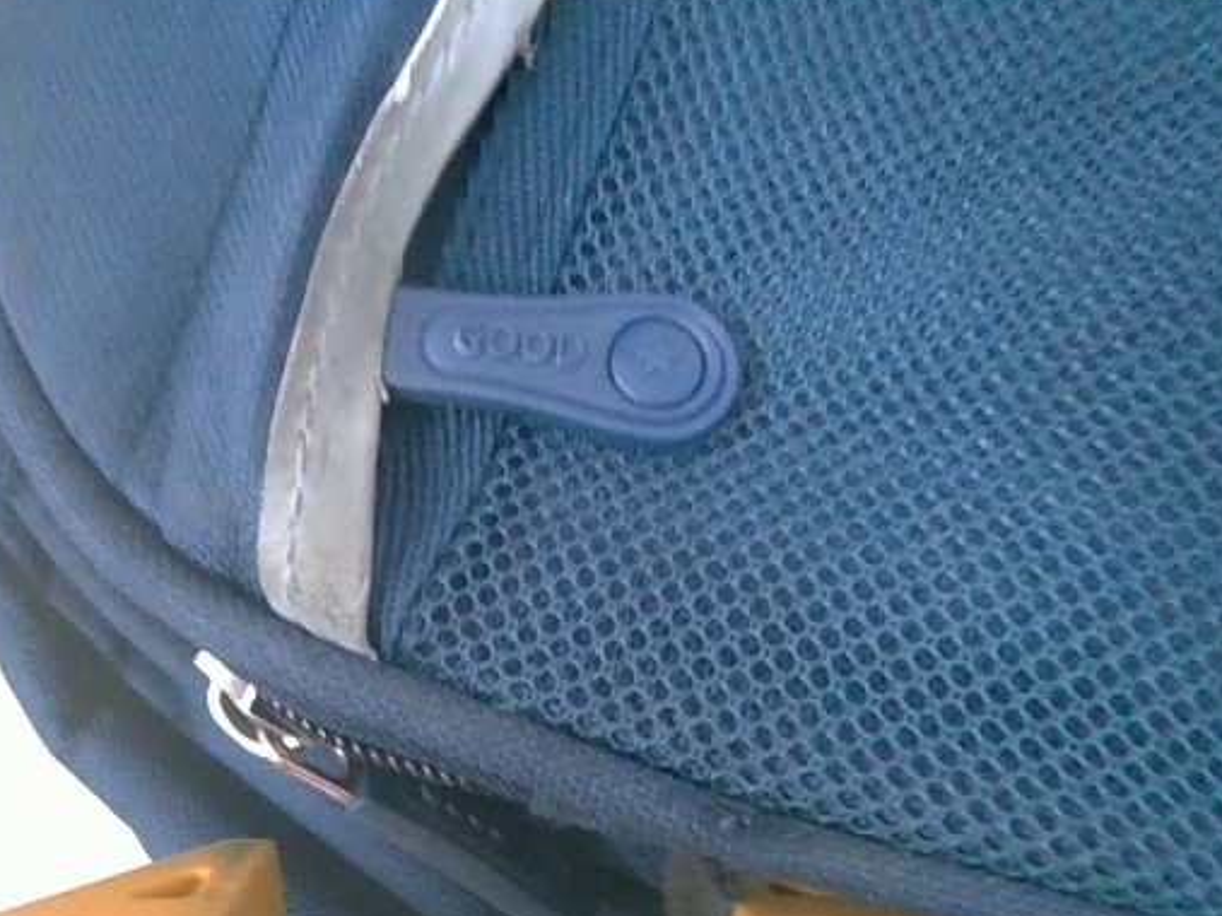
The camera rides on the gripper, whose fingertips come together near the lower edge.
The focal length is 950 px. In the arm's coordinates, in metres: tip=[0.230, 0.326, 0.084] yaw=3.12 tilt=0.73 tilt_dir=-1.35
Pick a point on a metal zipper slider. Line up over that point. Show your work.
Metal zipper slider: pixel (244, 719)
Going straight down, the gripper lands at: (481, 881)
Offset right in the image: about -0.019 m
Offset up in the image: about 0.015 m
Image right, in the arm's axes = (cos(yaw), sin(yaw)) = (cos(3.12), sin(3.12)) = (-1.000, 0.022)
Image up, in the arm's axes = (-sin(yaw), cos(yaw)) = (-0.022, -1.000)
Move = offset right * image right + offset up * image up = -0.019 * (-1.000, 0.022) + 0.015 * (-0.022, -1.000) = (0.019, -0.015) m
Goal = tip + move = (0.230, 0.326) + (0.019, -0.015) = (0.249, 0.311) m
Length of the move = sqrt(0.019^2 + (-0.015)^2) = 0.024 m
Lined up before the move (within 0.02 m)? 0.024 >= 0.02, so no
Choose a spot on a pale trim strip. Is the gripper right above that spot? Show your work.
Pale trim strip: pixel (338, 447)
Going straight down, the gripper lands at: (481, 881)
Offset right in the image: about -0.008 m
Offset up in the image: about 0.037 m
Image right, in the arm's axes = (cos(yaw), sin(yaw)) = (cos(3.12), sin(3.12)) = (-1.000, 0.022)
Image up, in the arm's axes = (-sin(yaw), cos(yaw)) = (-0.022, -1.000)
Move = offset right * image right + offset up * image up = -0.008 * (-1.000, 0.022) + 0.037 * (-0.022, -1.000) = (0.007, -0.037) m
Goal = tip + move = (0.230, 0.326) + (0.007, -0.037) = (0.237, 0.289) m
Length of the move = sqrt(0.007^2 + (-0.037)^2) = 0.038 m
Lined up (within 0.02 m)? 0.038 >= 0.02, so no
